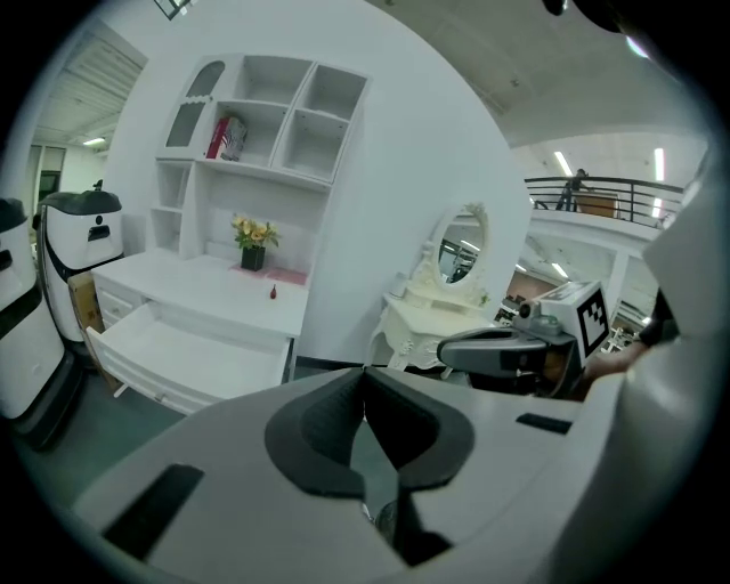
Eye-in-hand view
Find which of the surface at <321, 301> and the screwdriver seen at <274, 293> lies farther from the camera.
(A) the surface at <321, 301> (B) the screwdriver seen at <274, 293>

A

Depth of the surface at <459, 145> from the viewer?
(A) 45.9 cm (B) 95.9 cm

B

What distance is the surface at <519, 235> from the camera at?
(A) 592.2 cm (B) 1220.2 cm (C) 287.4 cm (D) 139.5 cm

D

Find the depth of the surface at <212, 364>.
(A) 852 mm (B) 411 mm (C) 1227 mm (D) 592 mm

B

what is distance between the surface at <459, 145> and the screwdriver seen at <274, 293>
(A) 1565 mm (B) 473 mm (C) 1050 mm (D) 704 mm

A

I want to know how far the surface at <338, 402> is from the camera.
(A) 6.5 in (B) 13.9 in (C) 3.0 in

C

